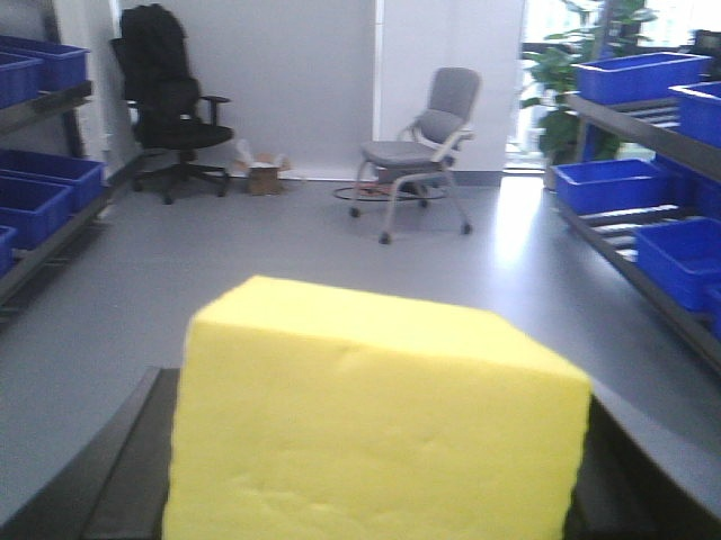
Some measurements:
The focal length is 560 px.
Tell me how far into the scene pixel column 498, row 240 sits, measured from the camera.

3.00m

Which is nearer to us in this shot, pixel column 646, row 401 or pixel column 602, row 196?

Pixel column 646, row 401

Please tell me the depth of pixel column 562, row 431 as seen from the camera.

0.08m

